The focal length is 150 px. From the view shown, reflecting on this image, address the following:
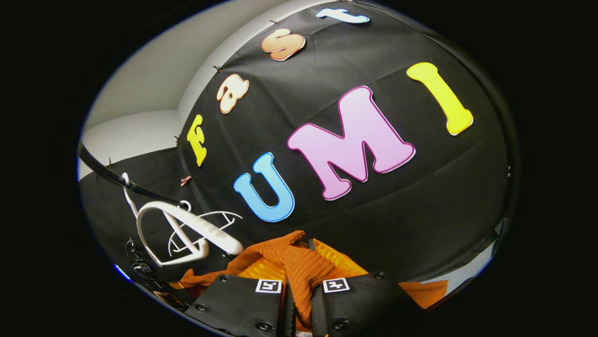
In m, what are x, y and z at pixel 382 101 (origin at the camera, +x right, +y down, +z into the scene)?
(0.237, -0.232, 0.339)

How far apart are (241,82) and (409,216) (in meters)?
0.935

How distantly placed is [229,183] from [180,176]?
0.584m

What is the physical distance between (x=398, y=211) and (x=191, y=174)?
1.238 meters

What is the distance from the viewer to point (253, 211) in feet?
2.169

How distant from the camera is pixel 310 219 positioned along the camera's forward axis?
1.758 feet

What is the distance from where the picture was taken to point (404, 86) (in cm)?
28.9

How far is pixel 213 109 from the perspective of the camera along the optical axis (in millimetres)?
667

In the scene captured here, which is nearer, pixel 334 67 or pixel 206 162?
pixel 334 67

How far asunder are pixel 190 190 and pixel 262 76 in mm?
975

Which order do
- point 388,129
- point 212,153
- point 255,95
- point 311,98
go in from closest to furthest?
point 388,129 < point 311,98 < point 255,95 < point 212,153

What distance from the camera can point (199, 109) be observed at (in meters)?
0.729

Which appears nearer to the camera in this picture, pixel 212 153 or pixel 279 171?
pixel 279 171

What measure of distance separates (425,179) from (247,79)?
832 millimetres

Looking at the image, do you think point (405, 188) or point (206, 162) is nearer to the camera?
point (405, 188)

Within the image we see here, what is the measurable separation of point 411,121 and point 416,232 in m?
0.427

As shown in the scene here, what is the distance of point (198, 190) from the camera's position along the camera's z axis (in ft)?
2.858

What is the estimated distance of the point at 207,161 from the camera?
757mm

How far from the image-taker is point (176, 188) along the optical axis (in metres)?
0.801

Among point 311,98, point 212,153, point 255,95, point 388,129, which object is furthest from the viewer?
point 212,153

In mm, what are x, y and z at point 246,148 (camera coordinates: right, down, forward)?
(-232, -119, 604)

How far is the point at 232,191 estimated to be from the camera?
27.54 inches

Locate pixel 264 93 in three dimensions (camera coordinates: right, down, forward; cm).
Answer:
(-14.7, -36.4, 51.5)
